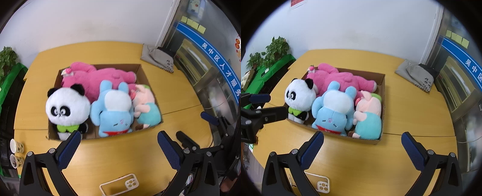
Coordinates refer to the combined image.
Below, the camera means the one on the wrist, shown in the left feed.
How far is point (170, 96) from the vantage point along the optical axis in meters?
0.529

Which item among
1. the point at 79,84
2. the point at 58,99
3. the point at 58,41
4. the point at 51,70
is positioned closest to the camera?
the point at 58,99

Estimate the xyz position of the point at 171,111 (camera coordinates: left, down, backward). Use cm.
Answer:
(-30.0, 4.6, -47.1)

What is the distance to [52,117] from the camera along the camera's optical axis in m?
0.239

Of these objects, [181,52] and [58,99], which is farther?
[181,52]

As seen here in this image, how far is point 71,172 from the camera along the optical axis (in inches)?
10.04

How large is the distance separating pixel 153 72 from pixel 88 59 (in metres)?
0.475

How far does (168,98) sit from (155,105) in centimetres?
22.6

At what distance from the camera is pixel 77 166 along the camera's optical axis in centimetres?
27.6

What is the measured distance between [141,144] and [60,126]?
327 mm

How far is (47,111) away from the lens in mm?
237

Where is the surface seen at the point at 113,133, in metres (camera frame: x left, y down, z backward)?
(0.021, 0.101, -0.303)

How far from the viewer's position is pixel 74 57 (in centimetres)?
57.1

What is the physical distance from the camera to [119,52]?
2.184 feet

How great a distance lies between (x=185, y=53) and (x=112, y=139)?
1.001 m

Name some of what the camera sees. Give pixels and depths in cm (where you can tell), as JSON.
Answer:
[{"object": "panda", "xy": [68, 107], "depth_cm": 24.1}, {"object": "blue plush", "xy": [114, 108], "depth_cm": 30.5}, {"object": "clear phone case", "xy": [119, 185]}, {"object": "large pink bear", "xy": [104, 78], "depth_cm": 35.3}, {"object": "folded grey bag", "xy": [158, 59], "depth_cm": 65.3}, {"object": "open cardboard box", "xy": [144, 76], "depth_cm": 46.0}]

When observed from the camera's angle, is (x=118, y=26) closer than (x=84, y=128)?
No

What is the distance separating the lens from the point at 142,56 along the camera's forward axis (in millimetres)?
643
